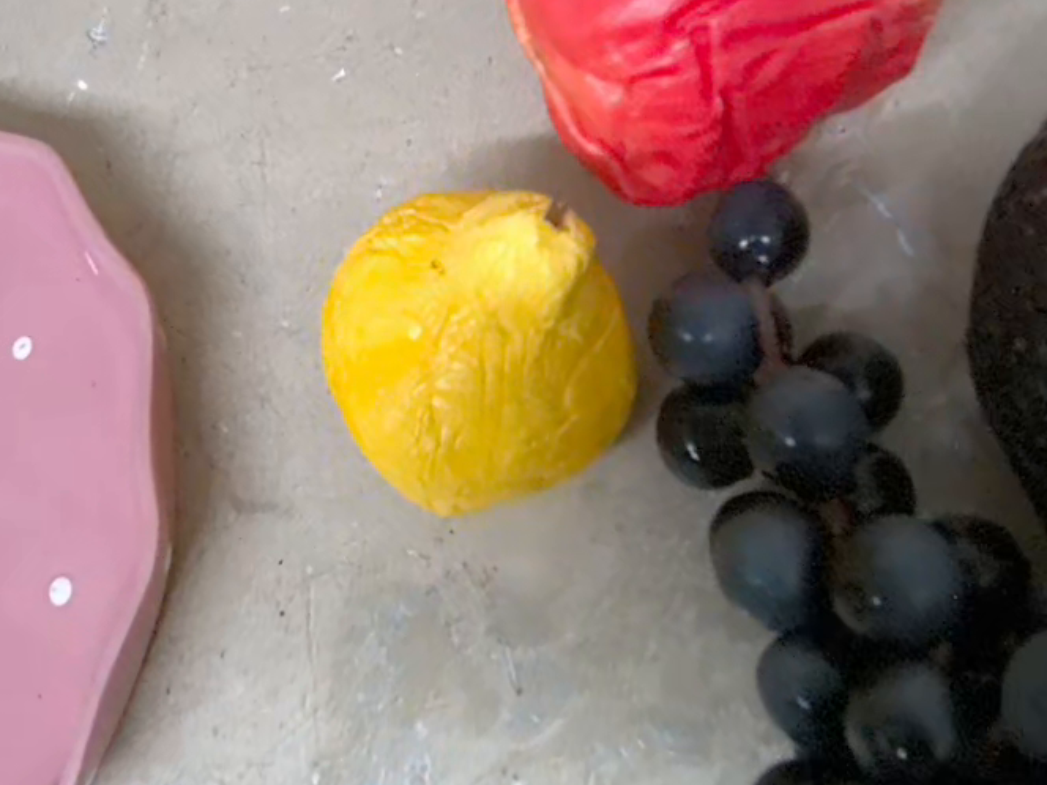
the crinkled yellow toy pear near 472,319 distance from viewpoint: 0.176 m.
required jaw opening for the crinkled yellow toy pear near 472,319: 0.053 m.
